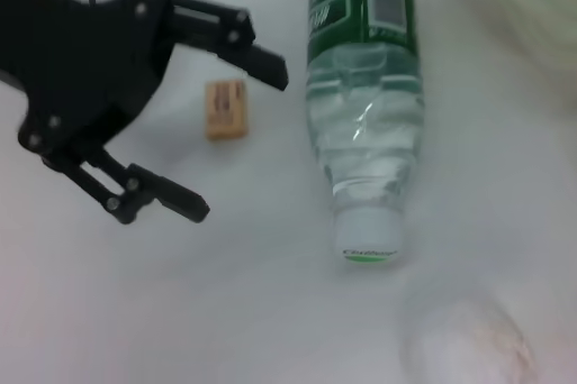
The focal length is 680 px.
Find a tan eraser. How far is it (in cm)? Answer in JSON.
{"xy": [226, 109], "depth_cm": 38.2}
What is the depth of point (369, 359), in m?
0.314
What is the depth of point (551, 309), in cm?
31.6
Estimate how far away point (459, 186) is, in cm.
35.1
